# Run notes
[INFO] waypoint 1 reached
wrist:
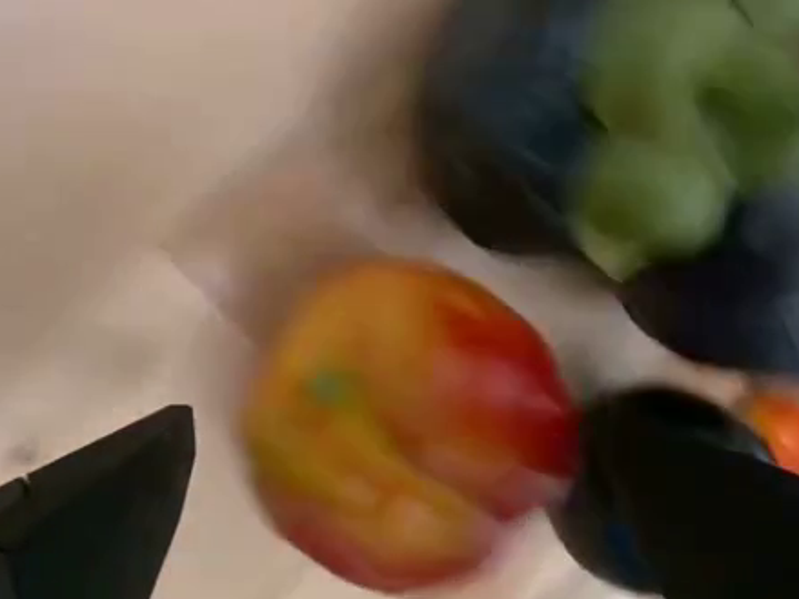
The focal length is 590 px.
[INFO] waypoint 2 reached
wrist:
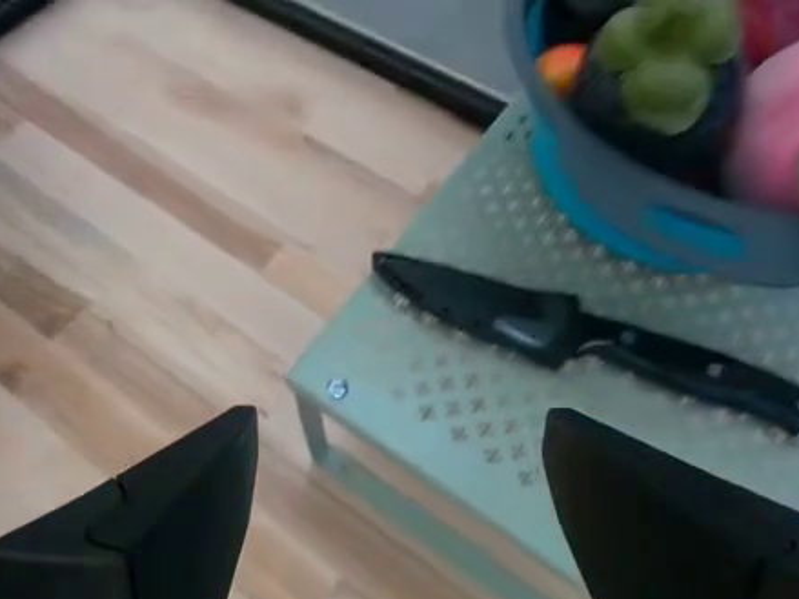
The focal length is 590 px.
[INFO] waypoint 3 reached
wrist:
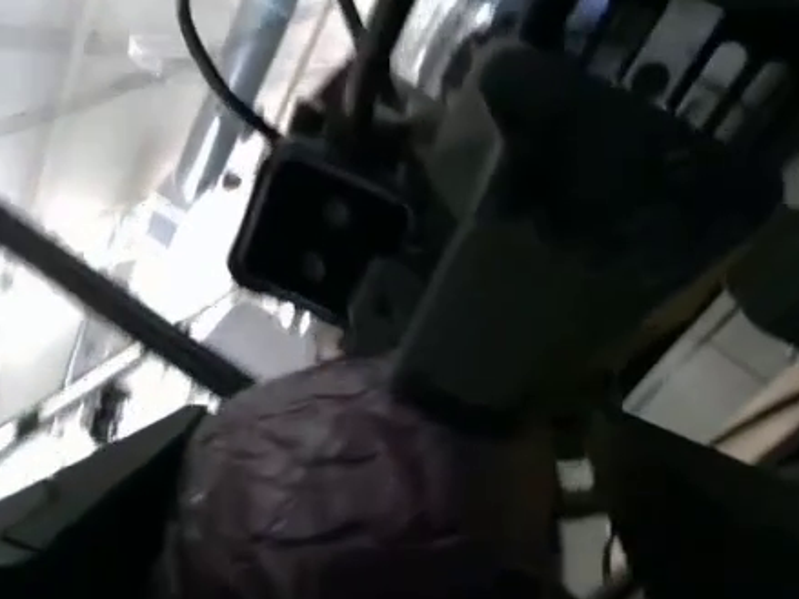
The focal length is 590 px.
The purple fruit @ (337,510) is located 4.3 cm from the end effector's fingertips.
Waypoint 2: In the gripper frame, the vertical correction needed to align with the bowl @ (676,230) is 1.8 cm up.
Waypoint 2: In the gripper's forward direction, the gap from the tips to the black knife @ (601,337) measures 14.2 cm.
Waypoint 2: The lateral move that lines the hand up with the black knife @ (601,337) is 9.9 cm right.
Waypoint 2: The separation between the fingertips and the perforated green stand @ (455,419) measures 15.0 cm.
